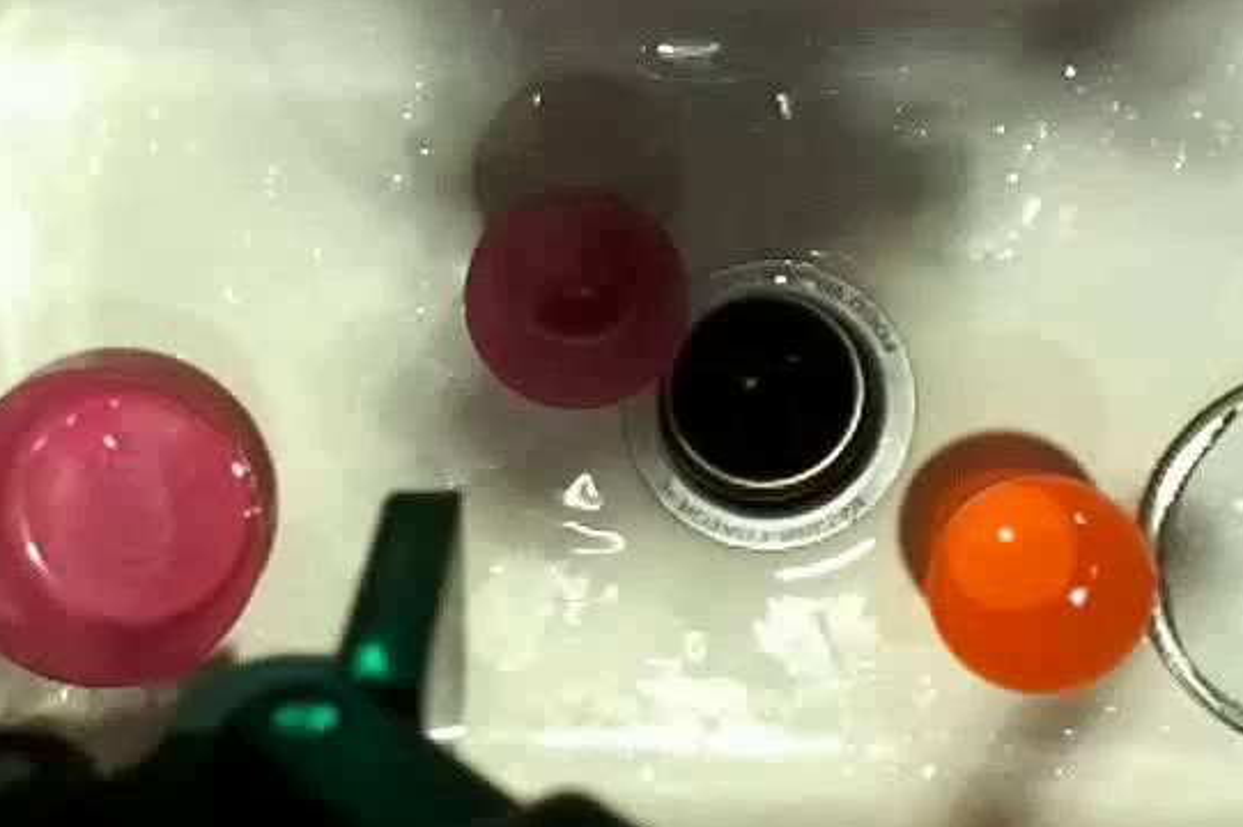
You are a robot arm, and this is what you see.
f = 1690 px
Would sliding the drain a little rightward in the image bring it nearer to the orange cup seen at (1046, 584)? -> yes
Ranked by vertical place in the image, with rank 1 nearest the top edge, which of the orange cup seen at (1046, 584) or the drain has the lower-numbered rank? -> the drain
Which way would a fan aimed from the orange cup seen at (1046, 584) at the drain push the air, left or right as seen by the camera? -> left
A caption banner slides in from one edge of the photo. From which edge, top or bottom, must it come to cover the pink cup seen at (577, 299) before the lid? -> top
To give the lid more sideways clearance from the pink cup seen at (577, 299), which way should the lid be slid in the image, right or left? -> right
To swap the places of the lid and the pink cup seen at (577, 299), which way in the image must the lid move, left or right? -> left
